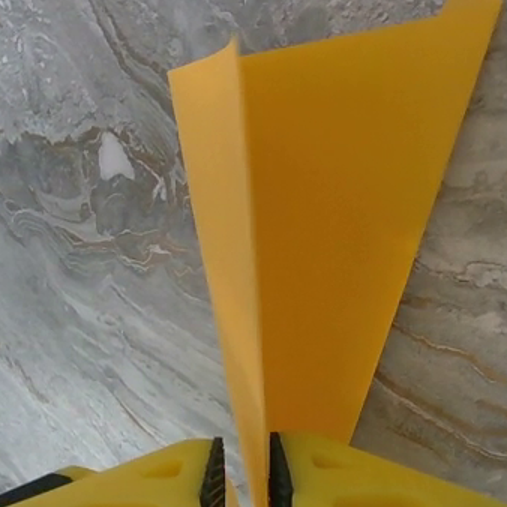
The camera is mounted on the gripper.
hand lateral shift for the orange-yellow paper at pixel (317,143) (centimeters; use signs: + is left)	-1.6
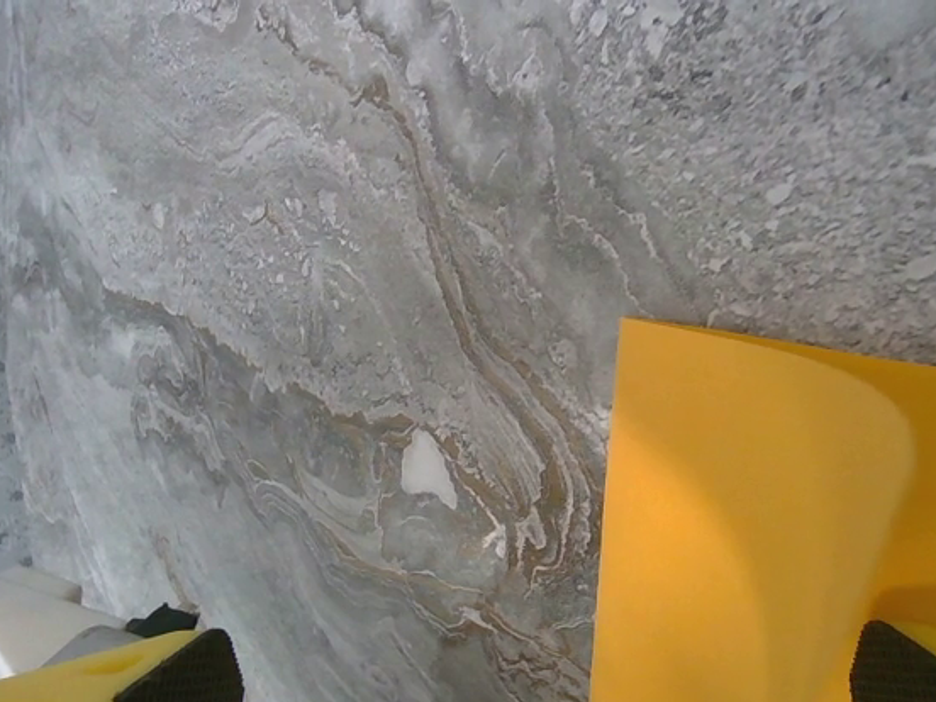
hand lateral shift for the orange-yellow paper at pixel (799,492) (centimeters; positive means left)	-3.7
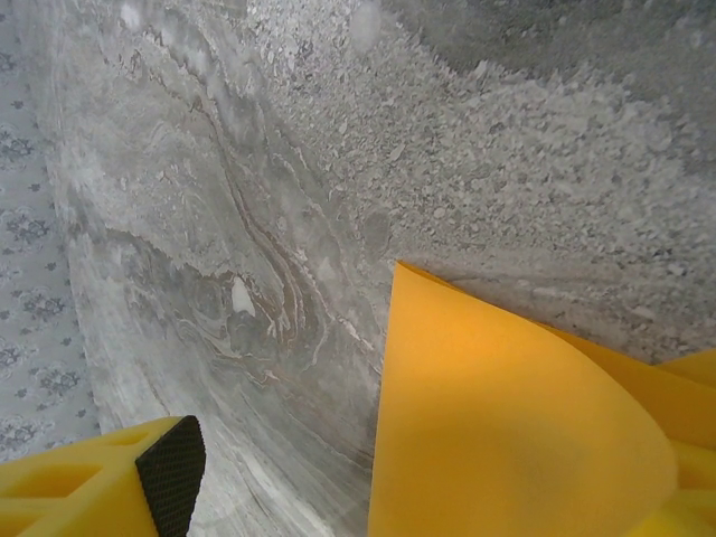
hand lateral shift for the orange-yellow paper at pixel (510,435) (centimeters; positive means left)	-3.4
